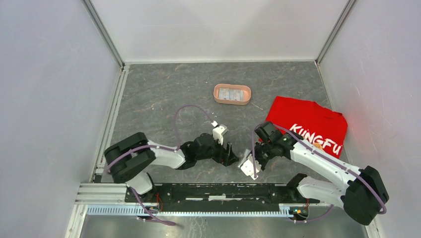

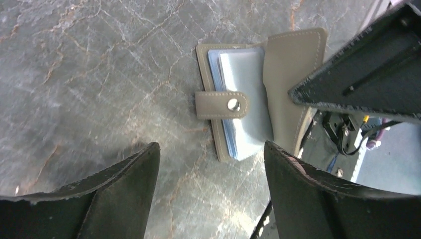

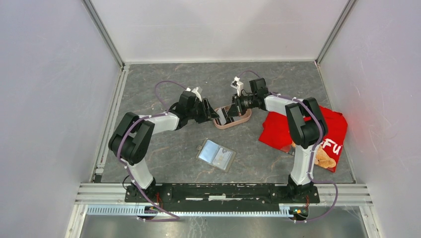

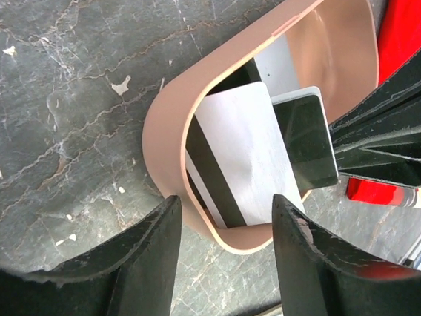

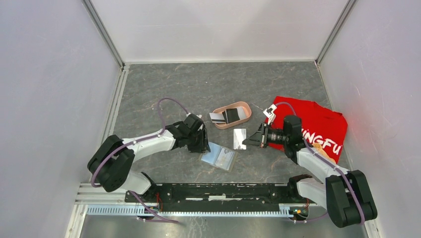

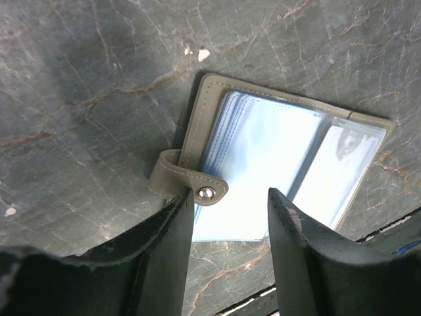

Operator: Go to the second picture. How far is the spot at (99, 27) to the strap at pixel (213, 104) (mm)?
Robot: approx 96 mm
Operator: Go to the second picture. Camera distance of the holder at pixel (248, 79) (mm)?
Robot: The depth is 192 mm.
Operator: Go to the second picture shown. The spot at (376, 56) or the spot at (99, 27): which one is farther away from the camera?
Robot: The spot at (99, 27).
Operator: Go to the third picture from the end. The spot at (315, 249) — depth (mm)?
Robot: Close to 81 mm.
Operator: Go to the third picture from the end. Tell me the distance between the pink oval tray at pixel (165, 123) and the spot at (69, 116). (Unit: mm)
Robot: 43 mm or so.
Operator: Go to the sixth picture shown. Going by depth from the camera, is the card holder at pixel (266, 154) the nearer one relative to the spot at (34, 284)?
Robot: no
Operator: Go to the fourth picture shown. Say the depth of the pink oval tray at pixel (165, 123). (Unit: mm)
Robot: 144 mm, roughly.
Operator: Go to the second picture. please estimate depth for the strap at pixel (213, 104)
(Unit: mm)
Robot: It's about 167 mm away.
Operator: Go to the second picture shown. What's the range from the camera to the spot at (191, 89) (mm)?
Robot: The depth is 181 mm.
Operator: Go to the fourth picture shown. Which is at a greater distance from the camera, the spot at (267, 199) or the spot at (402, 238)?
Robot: I'd go with the spot at (402, 238).
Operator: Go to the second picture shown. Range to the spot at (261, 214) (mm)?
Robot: About 213 mm.
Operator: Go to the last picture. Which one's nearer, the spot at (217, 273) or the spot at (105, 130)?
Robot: The spot at (105, 130) is closest.
